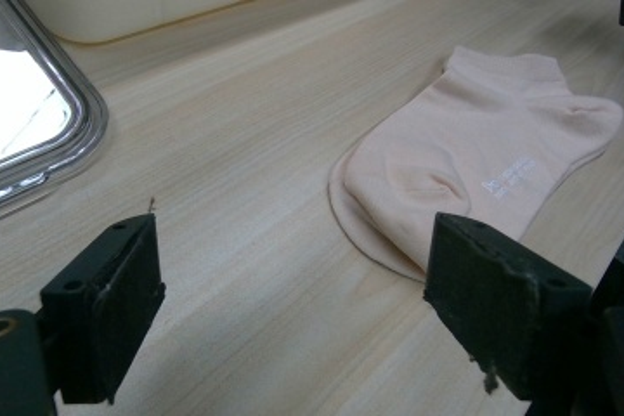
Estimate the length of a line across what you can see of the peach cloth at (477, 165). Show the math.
Actual span ≈ 8.8 cm
Edges: (412, 101), (531, 219)
Apparent span = √((531 − 412)² + (219 − 101)²) = 168 px
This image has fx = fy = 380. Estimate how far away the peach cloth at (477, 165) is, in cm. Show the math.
Depth = focal length × actual span ÷ apparent span = 380 × 8.8 ÷ 168 = 19.9 cm
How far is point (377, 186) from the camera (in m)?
0.18
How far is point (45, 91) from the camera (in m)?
0.17
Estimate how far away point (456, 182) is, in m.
0.19
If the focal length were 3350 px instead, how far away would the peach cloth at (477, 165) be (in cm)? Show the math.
Depth = focal length × actual span ÷ apparent span = 3350 × 8.8 ÷ 168 = 175.5 cm
